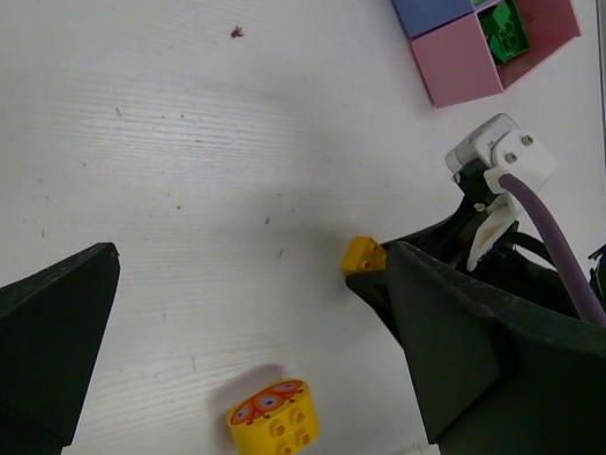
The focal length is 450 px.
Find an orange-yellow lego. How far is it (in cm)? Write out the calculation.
Pixel: (271, 424)
Edges: (236, 446), (314, 405)
Size in the image = √((314 - 236)² + (446 - 405)²) = 88 px
True size ≈ 5.8 cm
Distance from the camera = focal length × true size / size in the image = 450 × 5.8 / 88 = 29.7 cm
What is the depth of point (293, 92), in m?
0.361
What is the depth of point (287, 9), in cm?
36.3
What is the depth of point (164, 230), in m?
0.300
